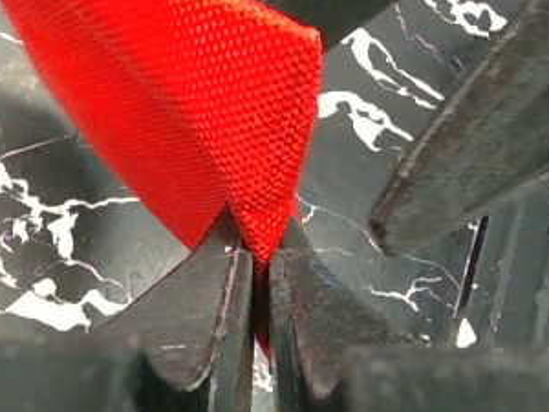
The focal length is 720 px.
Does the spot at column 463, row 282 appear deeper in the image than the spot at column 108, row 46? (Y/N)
Y.
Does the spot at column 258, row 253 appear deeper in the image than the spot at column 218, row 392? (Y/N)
Y.
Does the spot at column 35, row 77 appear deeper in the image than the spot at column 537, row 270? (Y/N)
N.
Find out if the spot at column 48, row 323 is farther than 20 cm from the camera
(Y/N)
Y.
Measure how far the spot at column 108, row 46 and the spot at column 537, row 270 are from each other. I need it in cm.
~33.5 cm.
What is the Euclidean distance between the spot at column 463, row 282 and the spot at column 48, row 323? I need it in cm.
~20.5 cm.
